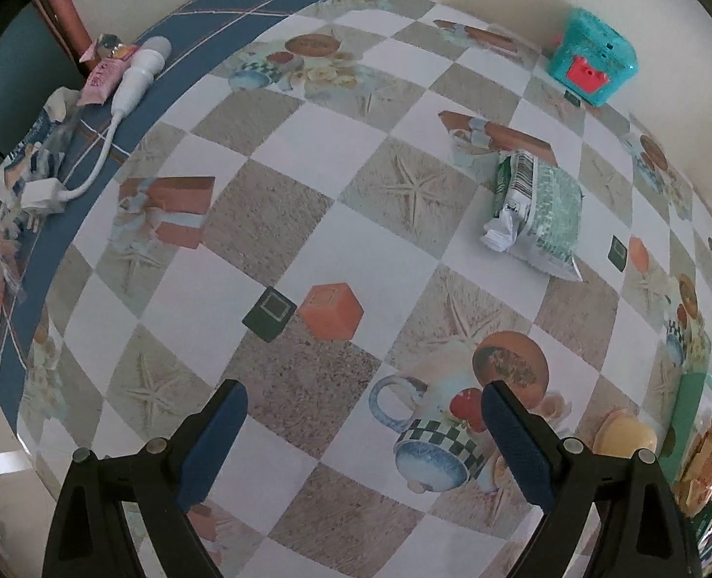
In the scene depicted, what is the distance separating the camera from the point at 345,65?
195 millimetres

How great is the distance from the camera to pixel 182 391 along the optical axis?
14.1cm

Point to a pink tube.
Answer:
(102,77)

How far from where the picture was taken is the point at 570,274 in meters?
0.142

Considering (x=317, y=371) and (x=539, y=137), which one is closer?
(x=317, y=371)

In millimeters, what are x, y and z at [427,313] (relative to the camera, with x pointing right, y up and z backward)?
(37, -12, -152)

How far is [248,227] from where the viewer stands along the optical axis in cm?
16.2

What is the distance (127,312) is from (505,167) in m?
0.250

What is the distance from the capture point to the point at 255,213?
16.4cm

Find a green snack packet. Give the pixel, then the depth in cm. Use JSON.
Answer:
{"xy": [537, 215], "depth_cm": 13.6}

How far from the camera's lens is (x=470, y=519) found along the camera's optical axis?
0.410 feet

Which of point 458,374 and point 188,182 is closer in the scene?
point 458,374

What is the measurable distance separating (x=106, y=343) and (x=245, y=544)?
0.501ft

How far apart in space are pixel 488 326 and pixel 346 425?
0.091m

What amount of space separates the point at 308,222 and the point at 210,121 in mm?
124

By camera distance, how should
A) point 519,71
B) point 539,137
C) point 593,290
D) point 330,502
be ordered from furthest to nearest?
point 519,71
point 539,137
point 593,290
point 330,502

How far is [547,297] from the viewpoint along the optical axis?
0.506 feet

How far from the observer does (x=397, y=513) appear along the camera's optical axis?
0.127 meters

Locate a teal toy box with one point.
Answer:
(594, 63)

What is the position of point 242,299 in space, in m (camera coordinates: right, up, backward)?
(-0.060, -0.005, -0.153)
